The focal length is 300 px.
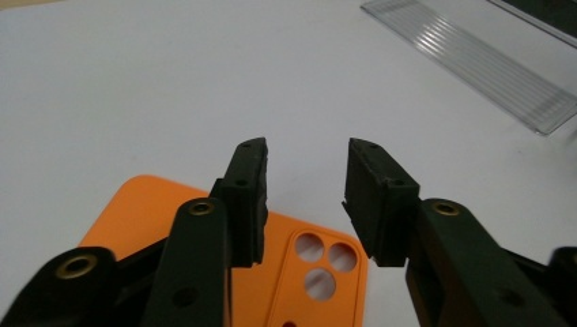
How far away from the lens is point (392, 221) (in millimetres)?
80

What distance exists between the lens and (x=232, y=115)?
238 mm

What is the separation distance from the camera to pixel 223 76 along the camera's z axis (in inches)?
10.39

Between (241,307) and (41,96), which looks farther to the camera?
(41,96)

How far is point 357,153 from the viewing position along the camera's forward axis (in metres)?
0.10

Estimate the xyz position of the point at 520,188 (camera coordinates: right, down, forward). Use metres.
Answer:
(0.183, 0.020, 0.232)

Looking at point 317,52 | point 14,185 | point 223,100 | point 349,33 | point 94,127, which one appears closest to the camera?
point 14,185

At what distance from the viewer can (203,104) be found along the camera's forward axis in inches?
9.50

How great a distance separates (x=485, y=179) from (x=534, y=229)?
46 mm

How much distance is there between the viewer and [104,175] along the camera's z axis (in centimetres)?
19.2

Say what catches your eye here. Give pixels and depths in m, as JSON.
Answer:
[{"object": "case", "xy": [255, 288], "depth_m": 0.152}]

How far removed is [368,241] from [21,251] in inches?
7.26

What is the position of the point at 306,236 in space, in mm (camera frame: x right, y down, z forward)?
(11, 44, 178)

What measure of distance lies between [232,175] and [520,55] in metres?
0.43

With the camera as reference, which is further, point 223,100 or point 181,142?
point 223,100

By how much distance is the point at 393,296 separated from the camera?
0.17 meters

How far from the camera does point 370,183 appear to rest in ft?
0.28

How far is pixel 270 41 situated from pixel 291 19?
54 millimetres
